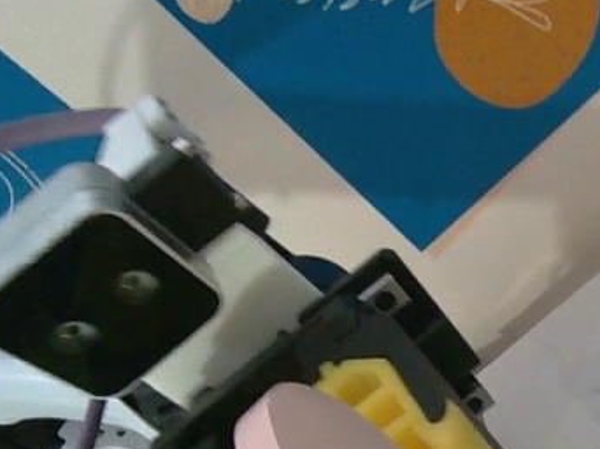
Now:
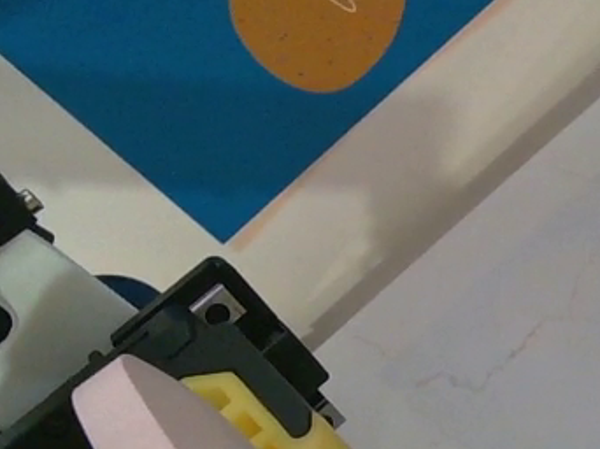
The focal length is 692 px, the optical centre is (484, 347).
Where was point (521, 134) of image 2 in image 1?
out of view
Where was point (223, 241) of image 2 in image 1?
[421, 248]
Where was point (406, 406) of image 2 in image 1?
[580, 411]
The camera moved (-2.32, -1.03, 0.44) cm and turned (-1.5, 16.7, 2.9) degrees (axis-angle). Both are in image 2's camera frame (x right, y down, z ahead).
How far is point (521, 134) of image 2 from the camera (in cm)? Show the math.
Match in image 1: out of view, so can't triangulate
Estimated depth ≈ 76.8 cm
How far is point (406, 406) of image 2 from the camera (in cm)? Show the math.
Match in image 1: (580, 411)
Lens distortion: small
Corrected for the turn = (580, 411) rotated by (1.5, -16.7, -2.9) degrees = (380, 393)
Disparity in x = 380 - 406 = -26 px
Pixels from centre = 380 - 484 = -104 px
Depth = (focal length * move right - pixels from centre * move ahead) / disparity = (692 * (-2.32) - (-104) * 0.44) / (-26) = (-1605.44 - (-45.76)) / (-26) = -1559.68 / (-26) = 60.0 cm
